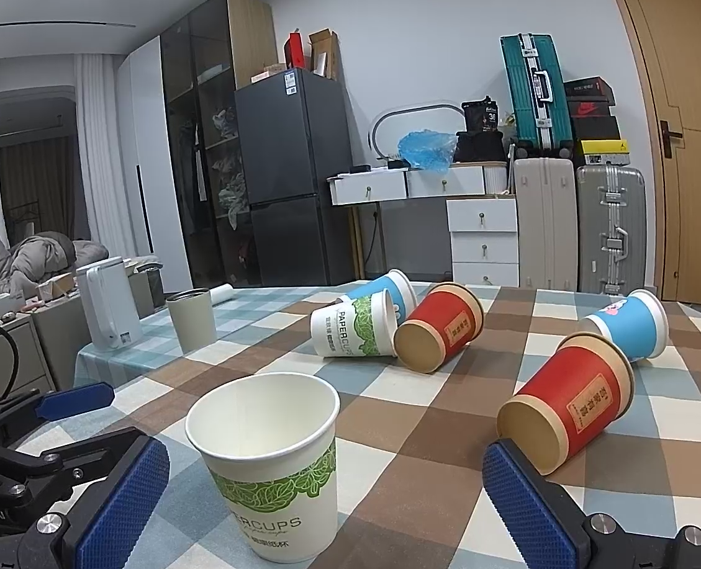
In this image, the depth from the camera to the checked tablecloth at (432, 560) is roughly 15.2 cm.
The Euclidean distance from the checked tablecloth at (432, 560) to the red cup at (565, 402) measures 11.8 cm.
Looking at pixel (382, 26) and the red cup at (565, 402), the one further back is pixel (382, 26).
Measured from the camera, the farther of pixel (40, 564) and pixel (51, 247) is pixel (51, 247).
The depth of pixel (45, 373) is 87.3 cm.
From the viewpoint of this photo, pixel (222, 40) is 270.4 cm away.
